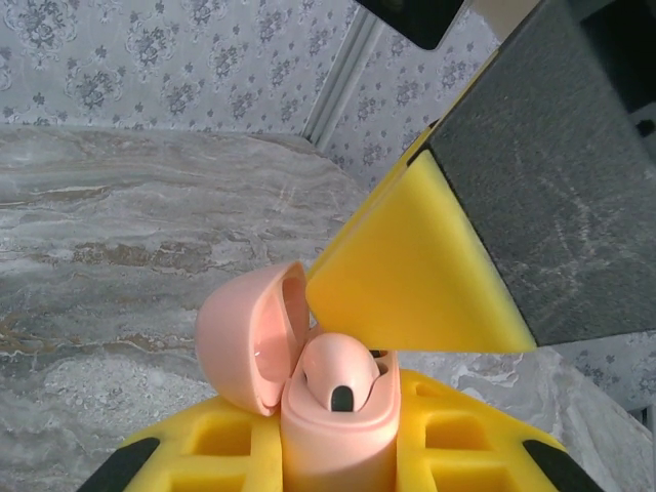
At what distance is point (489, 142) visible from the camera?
0.061 metres

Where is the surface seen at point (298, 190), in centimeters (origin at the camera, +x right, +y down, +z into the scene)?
(-5.1, -8.3, 59.6)

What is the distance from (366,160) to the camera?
0.794 metres

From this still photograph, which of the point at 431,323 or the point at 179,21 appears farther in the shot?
the point at 179,21

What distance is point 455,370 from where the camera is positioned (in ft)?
1.431

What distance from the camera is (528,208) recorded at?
6.0 centimetres

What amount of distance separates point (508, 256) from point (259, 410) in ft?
0.149

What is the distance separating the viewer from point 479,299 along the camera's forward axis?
2.49 inches

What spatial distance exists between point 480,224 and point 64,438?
0.877ft

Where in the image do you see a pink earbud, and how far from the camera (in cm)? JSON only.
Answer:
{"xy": [333, 378], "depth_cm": 6.3}

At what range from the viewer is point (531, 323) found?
63mm

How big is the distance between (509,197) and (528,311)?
18 millimetres

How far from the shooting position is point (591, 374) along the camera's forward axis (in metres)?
0.621

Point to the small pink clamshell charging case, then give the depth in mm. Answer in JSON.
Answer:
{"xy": [343, 436], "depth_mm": 59}

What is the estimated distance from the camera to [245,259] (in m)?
0.422

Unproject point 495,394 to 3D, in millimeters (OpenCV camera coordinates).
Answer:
(177, 161, 436)

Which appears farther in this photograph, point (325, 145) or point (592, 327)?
point (325, 145)

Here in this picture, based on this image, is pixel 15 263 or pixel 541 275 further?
pixel 15 263

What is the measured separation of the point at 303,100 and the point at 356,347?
762mm
